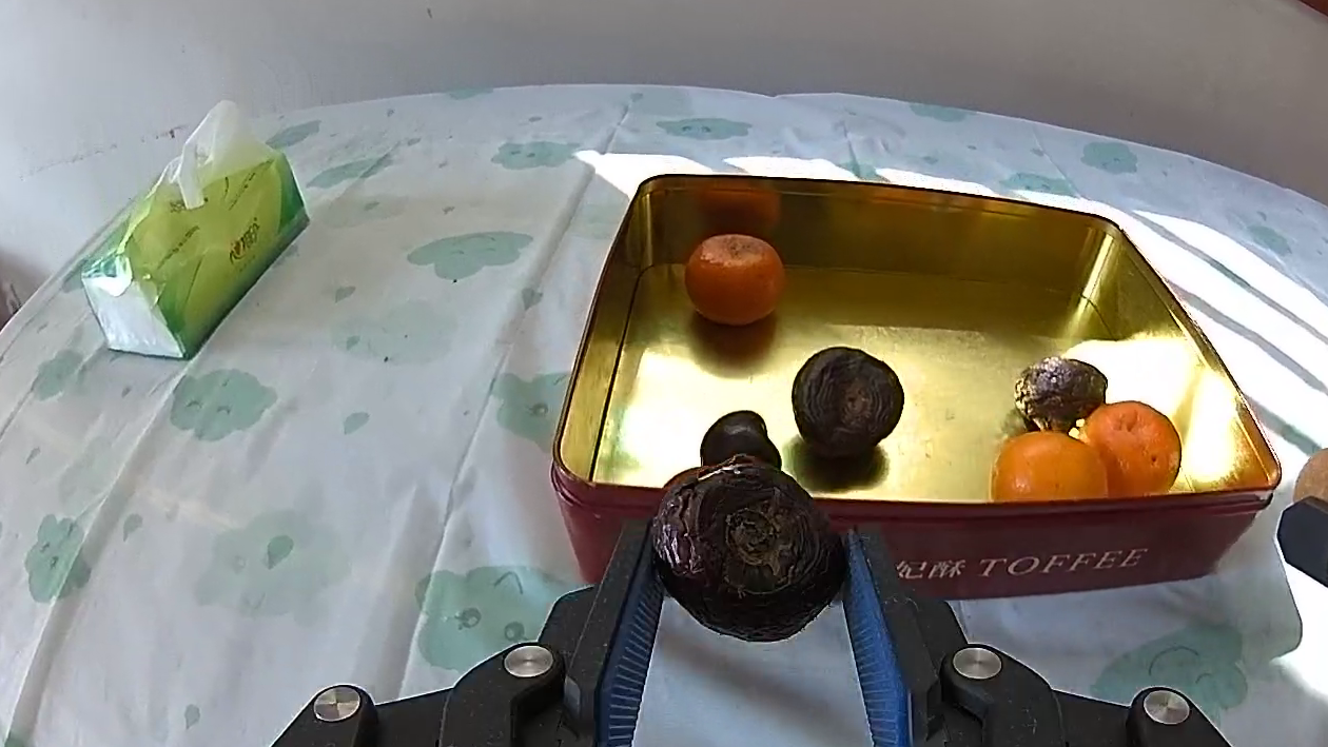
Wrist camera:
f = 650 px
**If this image were projected onto a thin translucent screen, which side of the dark wrinkled fruit seen at <743, 548> would the soft green tissue pack seem to be on, right or left, to someone standing behind the screen?**
right

**When passing the soft green tissue pack over to the dark wrinkled fruit seen at <743, 548>, does the object travel leftward in the photo?**
no

